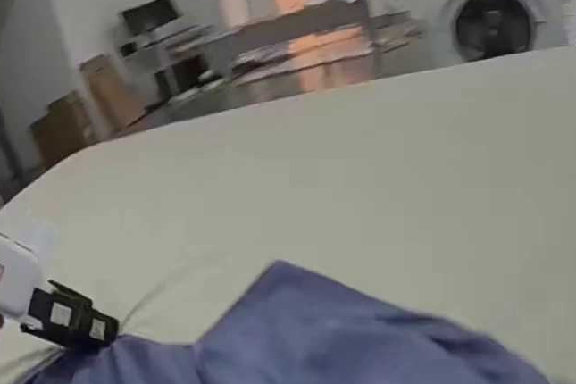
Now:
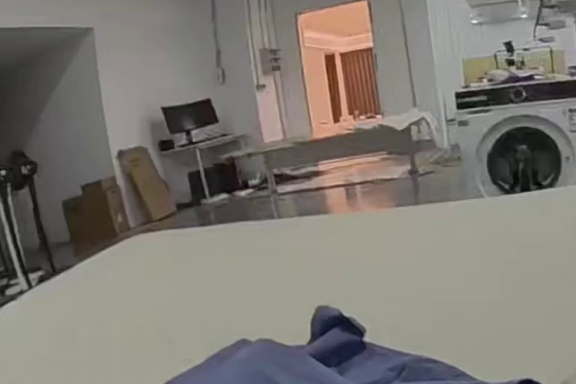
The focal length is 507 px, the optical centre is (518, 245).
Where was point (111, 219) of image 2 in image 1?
[79, 133]
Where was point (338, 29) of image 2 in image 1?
out of view
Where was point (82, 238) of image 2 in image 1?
[52, 162]
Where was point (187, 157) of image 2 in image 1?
[150, 58]
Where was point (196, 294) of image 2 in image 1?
[104, 221]
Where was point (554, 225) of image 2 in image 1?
[508, 99]
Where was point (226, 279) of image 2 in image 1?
[138, 199]
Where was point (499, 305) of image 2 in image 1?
[422, 211]
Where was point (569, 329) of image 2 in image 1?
[505, 244]
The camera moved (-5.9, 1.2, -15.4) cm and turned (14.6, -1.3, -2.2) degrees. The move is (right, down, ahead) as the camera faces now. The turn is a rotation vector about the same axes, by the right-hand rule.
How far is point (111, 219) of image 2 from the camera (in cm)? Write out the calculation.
Match in image 1: (79, 133)
Lens distortion: too large to triangulate
Depth ~ 435.8 cm
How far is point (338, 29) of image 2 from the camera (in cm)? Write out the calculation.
Match in image 1: out of view, so can't triangulate
Depth ~ 676.1 cm
